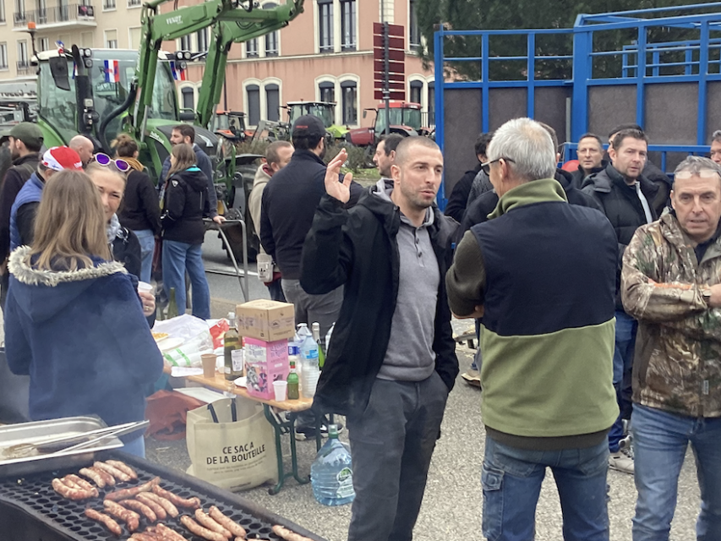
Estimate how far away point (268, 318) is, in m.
4.727
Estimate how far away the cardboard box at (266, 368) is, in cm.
469.9
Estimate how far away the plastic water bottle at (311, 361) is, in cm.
480.9
